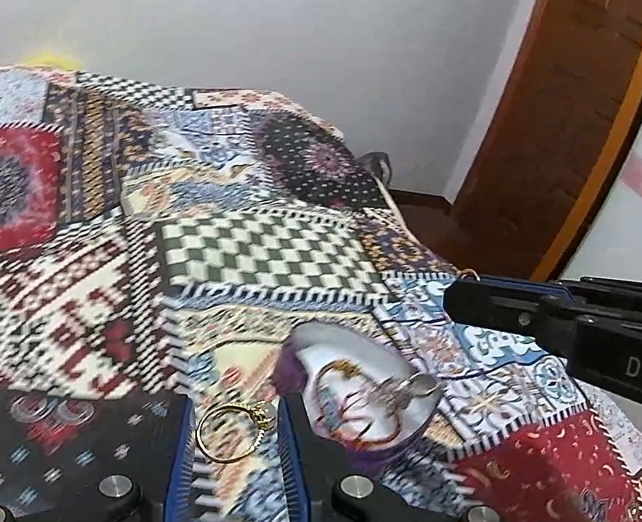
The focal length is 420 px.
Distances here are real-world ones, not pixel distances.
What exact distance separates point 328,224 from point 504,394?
239 millimetres

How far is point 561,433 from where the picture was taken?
303mm

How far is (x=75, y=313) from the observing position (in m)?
0.231

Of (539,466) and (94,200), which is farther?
(94,200)

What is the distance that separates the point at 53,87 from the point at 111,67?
0.811 m

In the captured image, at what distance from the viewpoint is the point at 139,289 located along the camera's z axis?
0.270 m

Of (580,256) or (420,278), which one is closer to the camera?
(420,278)

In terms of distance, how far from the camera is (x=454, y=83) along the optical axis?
192.4 centimetres

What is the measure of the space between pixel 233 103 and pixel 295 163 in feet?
0.630

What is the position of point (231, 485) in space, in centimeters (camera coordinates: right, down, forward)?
(-4.0, 10.7, 17.8)

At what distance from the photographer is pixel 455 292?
0.169 meters

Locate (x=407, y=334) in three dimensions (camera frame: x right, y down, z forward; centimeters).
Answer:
(7.4, 5.9, 34.5)

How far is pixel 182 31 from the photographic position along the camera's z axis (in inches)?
48.33

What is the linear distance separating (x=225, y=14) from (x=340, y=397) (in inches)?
56.64

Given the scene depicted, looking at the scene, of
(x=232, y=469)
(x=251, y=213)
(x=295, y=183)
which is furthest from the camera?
(x=295, y=183)

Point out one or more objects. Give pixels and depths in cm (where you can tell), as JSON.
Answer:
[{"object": "wooden door", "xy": [573, 87]}, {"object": "white dish", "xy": [364, 401], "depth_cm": 22.4}, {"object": "quilt", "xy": [74, 299], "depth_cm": 23.9}, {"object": "gold ring", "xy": [234, 434]}]

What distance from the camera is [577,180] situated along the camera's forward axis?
163.1 centimetres

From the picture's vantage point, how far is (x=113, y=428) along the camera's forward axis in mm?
181
